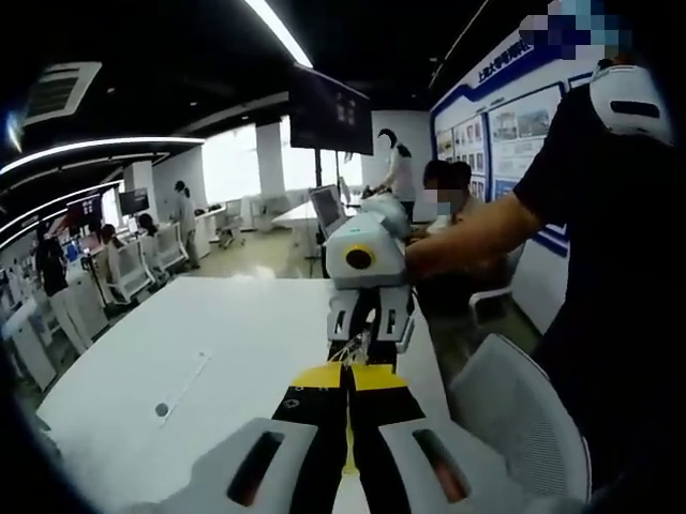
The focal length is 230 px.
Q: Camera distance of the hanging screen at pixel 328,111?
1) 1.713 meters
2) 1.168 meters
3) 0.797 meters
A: 3) 0.797 meters
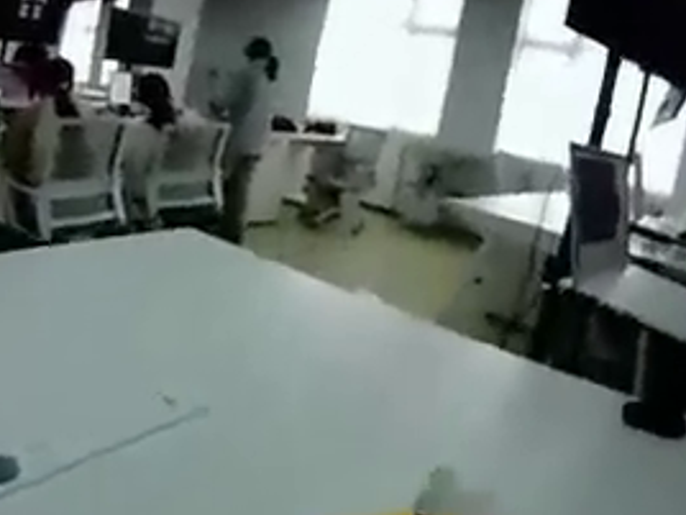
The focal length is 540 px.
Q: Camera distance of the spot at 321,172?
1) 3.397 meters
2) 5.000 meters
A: 2) 5.000 meters
